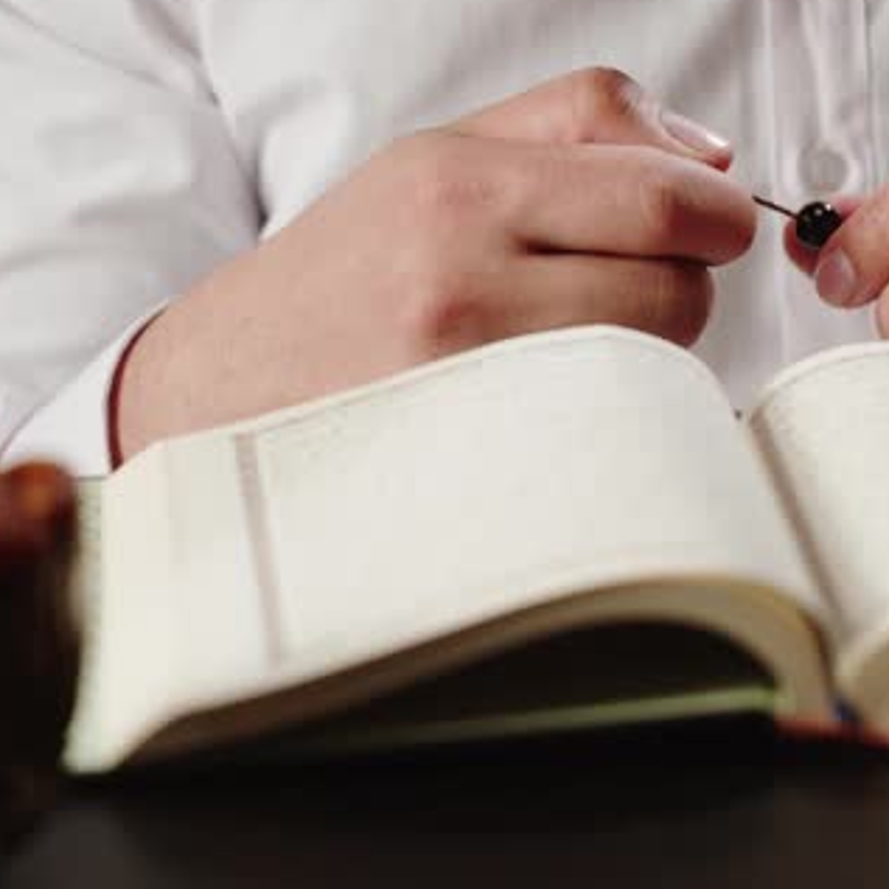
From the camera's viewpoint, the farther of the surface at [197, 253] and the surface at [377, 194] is the surface at [197, 253].
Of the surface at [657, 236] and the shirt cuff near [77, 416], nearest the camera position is the surface at [657, 236].
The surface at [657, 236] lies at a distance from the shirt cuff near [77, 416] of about 17.2 centimeters.
